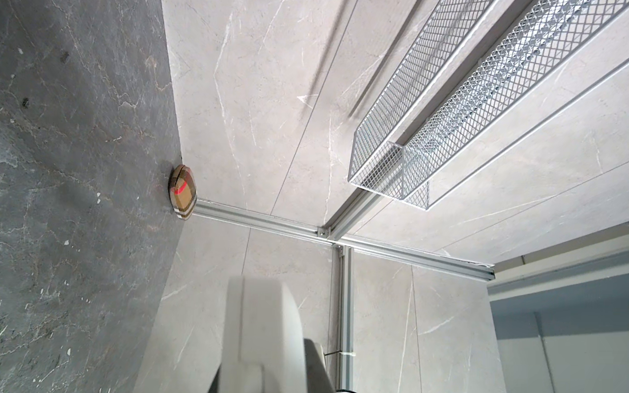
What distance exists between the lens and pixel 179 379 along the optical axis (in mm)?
653

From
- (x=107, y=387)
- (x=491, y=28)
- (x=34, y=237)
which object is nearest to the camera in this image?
(x=34, y=237)

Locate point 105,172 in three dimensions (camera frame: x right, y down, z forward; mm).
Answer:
(-208, -22, 268)

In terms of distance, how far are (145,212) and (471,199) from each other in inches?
25.38

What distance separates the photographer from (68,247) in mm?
231

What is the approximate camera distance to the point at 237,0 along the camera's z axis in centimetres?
35.2

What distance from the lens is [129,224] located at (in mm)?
359

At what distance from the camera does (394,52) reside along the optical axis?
411mm

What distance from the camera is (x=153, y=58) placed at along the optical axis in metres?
0.331

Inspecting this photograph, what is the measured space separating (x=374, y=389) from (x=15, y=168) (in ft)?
2.786

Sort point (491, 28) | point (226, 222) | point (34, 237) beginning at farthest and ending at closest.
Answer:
1. point (226, 222)
2. point (491, 28)
3. point (34, 237)

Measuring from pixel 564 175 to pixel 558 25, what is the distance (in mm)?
357

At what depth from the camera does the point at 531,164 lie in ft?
1.916

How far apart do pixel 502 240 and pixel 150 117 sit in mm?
878

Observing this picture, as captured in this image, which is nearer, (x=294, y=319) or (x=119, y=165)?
(x=294, y=319)

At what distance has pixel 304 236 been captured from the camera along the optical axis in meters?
0.881

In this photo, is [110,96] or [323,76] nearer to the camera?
[110,96]

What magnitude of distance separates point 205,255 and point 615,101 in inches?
32.15

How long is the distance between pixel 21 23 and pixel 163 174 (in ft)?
1.119

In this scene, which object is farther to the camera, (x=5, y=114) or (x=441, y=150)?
(x=441, y=150)

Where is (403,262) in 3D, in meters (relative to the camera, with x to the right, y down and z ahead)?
(0.263, 0.190, 0.972)

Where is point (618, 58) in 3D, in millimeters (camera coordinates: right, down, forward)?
(356, -154, 409)

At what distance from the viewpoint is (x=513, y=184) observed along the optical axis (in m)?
0.636
